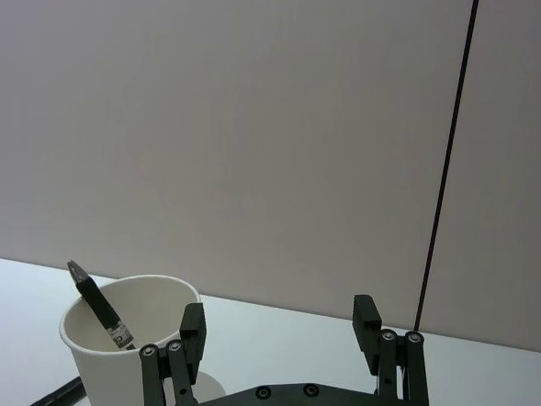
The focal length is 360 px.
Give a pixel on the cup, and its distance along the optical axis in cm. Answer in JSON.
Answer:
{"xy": [117, 381], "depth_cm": 20.9}

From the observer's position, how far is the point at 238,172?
1.257ft

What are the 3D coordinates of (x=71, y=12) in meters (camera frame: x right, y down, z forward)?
(-0.206, -0.197, 0.372)

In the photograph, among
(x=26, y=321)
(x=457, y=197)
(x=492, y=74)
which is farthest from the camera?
(x=26, y=321)

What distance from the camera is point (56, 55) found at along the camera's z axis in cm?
39.5

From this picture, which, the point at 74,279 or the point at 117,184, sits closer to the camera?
the point at 74,279

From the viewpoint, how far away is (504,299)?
1.148 ft

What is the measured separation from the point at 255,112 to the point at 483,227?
239 millimetres

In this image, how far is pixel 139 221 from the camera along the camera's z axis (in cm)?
44.8

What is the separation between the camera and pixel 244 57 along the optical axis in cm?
33.7

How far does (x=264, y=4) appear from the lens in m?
0.315

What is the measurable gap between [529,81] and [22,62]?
508 millimetres

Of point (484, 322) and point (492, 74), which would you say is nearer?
point (492, 74)

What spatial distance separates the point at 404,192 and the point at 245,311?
22.2 cm

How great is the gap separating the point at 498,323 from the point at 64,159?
0.524 meters

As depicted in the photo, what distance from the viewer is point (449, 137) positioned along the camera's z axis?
0.311 meters

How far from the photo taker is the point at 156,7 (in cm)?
34.4

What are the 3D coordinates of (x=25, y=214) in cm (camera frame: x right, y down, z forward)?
(-34.5, 1.6, 50.4)
